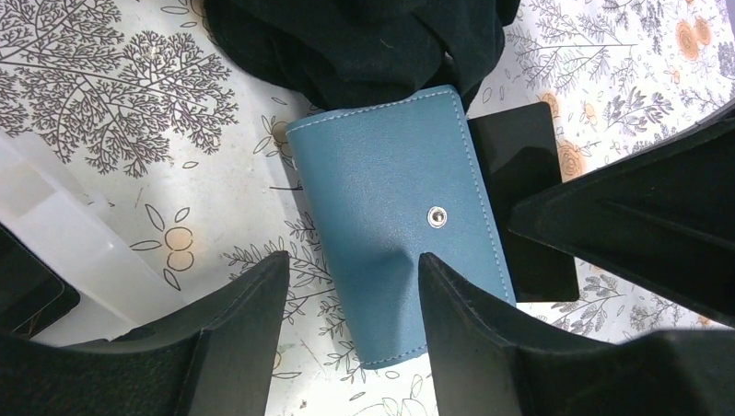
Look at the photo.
Input: Say which is more distant from the camera: the spot at pixel (437, 54) or the spot at pixel (272, 327).
Output: spot at pixel (437, 54)
Input: Do you think the spot at pixel (699, 70) or the spot at pixel (499, 115) is closer to the camera?
Output: spot at pixel (499, 115)
Input: Measure the spot at pixel (726, 85) to the spot at pixel (272, 327), straight line. Answer in cm. Digits only.
Output: 50.7
Input: how far the spot at pixel (499, 115) from the spot at pixel (364, 243)
Answer in cm. Digits only.
Output: 7.8
Input: how far away is the spot at pixel (437, 54) from the spot at pixel (699, 70)
Answer in cm. Digits only.
Output: 38.0
